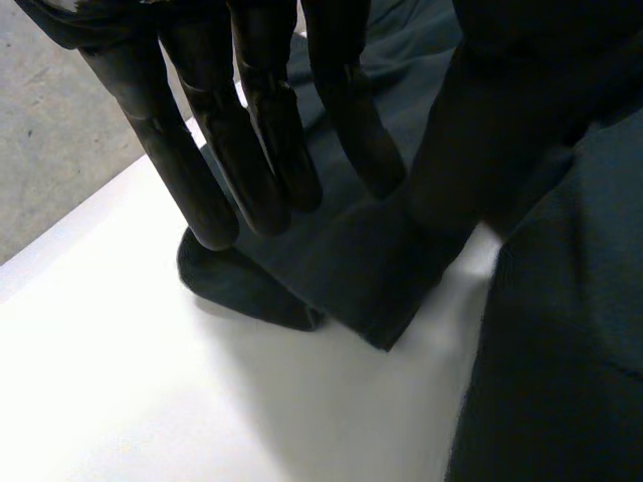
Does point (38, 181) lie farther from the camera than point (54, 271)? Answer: yes
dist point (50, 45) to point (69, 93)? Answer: Roughly 5.5 centimetres in a straight line.
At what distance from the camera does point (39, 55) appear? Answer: It's about 47.1 centimetres away.
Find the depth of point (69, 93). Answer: Roughly 49.7 centimetres.
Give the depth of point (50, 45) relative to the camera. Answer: The depth is 47.5 centimetres.
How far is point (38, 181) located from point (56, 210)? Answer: They're about 4.2 centimetres apart.
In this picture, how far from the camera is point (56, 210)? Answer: 51.8 centimetres from the camera.
